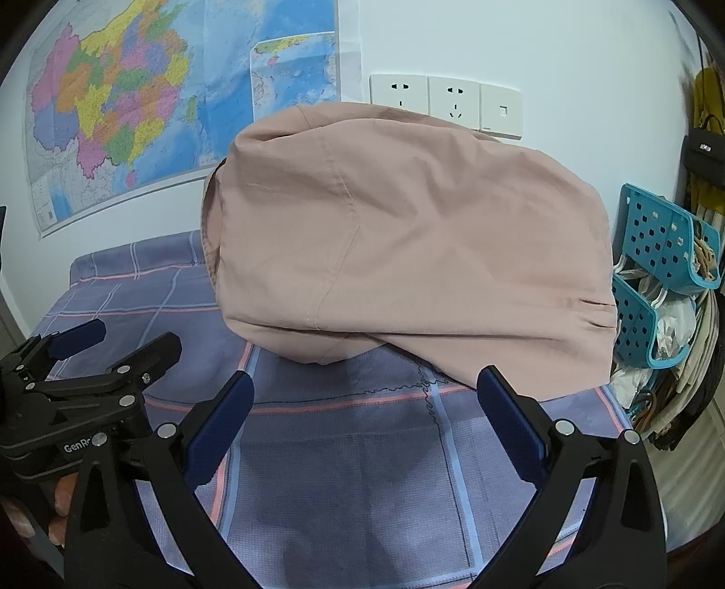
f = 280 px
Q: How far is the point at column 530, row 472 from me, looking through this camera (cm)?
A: It's about 6.0 cm away.
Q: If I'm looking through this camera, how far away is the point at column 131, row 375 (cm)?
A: Looks like 9.0 cm.
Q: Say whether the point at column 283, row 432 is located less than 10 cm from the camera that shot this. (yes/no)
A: no
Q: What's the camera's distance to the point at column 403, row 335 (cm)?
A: Depth: 22.4 cm.
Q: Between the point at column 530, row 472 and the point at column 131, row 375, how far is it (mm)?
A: I'd say 157 mm.
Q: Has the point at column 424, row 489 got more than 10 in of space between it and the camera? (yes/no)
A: no
